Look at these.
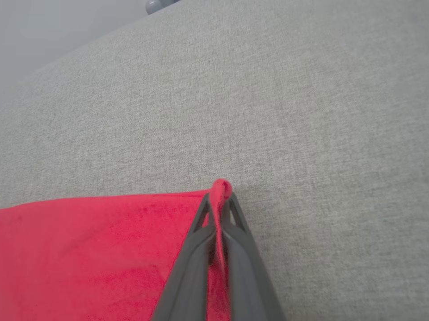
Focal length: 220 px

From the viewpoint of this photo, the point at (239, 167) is 5.0 inches away.
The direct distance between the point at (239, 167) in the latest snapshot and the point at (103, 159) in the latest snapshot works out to 4.2 inches.
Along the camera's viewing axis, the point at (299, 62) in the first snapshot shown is 5.7 inches out.
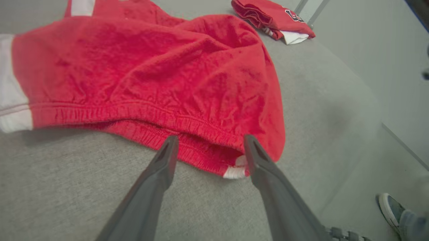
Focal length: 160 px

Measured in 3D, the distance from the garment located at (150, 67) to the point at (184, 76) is 1.2 inches.
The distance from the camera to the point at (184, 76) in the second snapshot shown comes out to 6.2 inches.
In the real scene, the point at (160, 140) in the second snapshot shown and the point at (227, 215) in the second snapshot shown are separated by 3.5 inches, point to point.
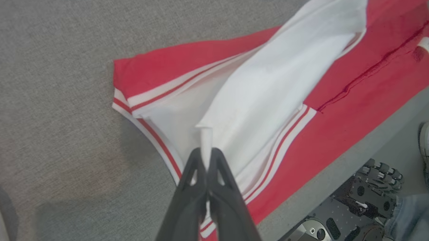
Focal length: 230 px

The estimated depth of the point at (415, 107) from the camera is 12.4 inches.
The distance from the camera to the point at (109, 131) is 7.0 inches.
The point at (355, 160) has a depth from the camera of 10.6 inches.
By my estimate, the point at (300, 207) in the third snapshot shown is 9.5 inches from the camera.
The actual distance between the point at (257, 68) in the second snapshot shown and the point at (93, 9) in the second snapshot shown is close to 7.1 inches.
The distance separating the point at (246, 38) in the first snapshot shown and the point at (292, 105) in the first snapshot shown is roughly 2.9 inches.
